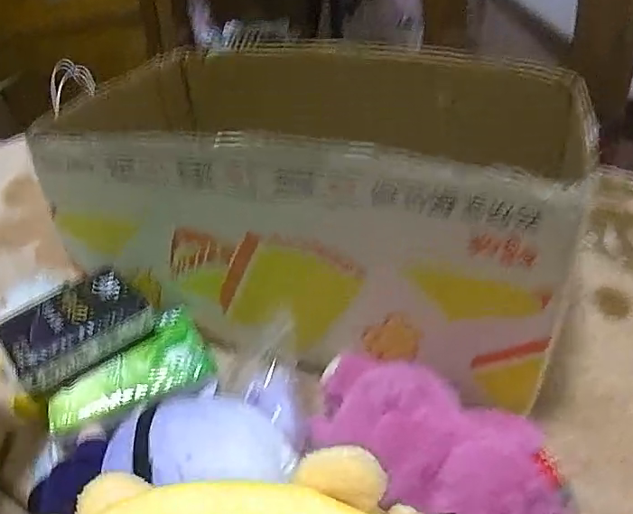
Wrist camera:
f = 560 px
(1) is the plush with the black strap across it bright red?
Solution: no, the one with the black strap is pale lavender.
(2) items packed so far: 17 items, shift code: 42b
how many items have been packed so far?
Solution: 17 items have been packed so far.
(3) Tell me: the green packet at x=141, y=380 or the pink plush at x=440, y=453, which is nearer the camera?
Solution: The pink plush
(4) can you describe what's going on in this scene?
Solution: a big open cardboard box with a printed side sits on a beige patterned surface. in front of it are some soft toys in pink, lavender and yellow, plus a dark packet and a green one off to the left. the picture is a bit blurry.
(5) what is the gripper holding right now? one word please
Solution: nothing
